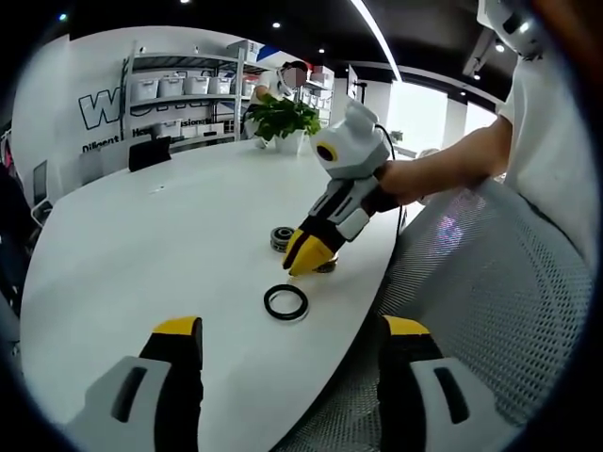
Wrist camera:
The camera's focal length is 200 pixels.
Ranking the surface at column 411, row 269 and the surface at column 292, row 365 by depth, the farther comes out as the surface at column 411, row 269.
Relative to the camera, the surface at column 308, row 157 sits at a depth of 34.8 inches.
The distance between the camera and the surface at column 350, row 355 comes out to 6.3 inches.
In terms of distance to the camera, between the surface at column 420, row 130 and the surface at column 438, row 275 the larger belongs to the surface at column 420, row 130.
